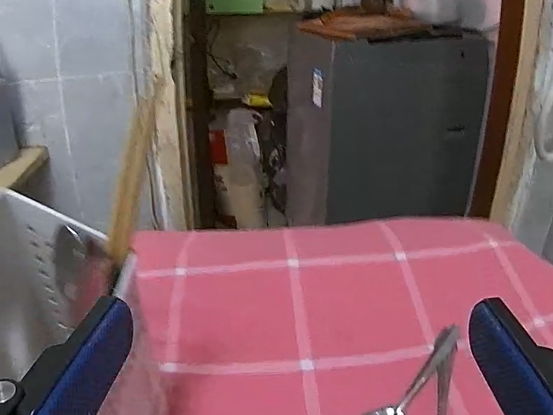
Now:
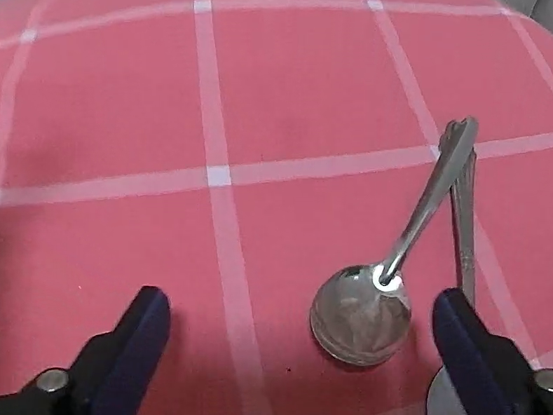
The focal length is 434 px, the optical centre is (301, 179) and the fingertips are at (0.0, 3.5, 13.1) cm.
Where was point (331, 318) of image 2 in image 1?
out of view
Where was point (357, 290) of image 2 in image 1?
out of view
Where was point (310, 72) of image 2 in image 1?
[357, 305]
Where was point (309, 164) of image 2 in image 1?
[356, 358]
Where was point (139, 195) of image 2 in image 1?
[261, 373]
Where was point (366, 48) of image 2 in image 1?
[392, 286]
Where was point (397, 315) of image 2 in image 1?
out of view
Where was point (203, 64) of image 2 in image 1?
[295, 301]
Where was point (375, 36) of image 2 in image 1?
[398, 278]
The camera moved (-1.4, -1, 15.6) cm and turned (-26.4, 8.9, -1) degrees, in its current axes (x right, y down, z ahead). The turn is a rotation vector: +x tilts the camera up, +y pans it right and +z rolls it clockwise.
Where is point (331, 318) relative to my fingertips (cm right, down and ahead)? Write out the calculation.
Same point in image 1: out of view, so can't triangulate
Estimated depth ≈ 13.6 cm
Right of the camera ≈ 1.0 cm
Down from the camera ≈ 4.5 cm
Offset = (right, down, depth) - fingertips = (1.0, 4.5, 13.6) - (0.0, 3.5, 13.1) = (1.0, 1.0, 0.5) cm
Between the fingers? maybe
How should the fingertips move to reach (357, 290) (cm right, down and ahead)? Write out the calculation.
Same point in image 1: out of view, so can't triangulate
Estimated depth ≈ 14.4 cm
Right of the camera = (x - centre x) · depth / focal length = (357 - 301) · 14.4 / 434 = 1.9 cm
Down from the camera = (y - centre y) · depth / focal length = (290 - 179) · 14.4 / 434 = 3.7 cm
Offset = (right, down, depth) - fingertips = (1.9, 3.7, 14.4) - (0.0, 3.5, 13.1) = (1.9, 0.2, 1.3) cm
Between the fingers? maybe
